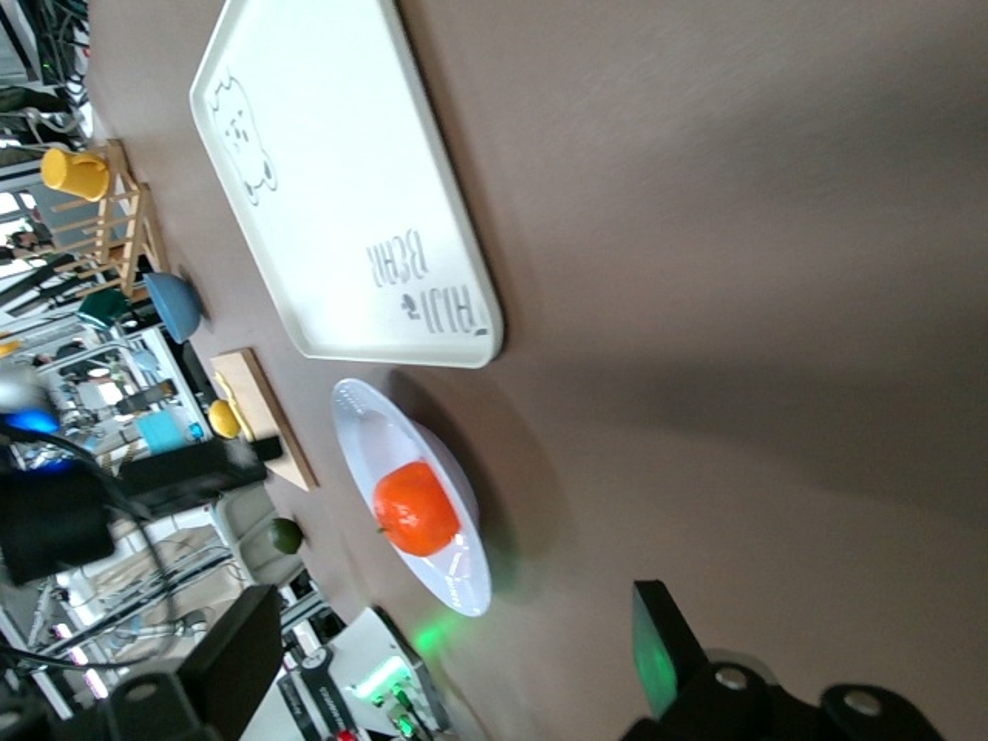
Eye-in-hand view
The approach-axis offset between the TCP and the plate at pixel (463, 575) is 30.6 cm.
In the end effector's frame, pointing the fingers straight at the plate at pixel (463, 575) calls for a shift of 1.4 cm to the left and 14.0 cm down.
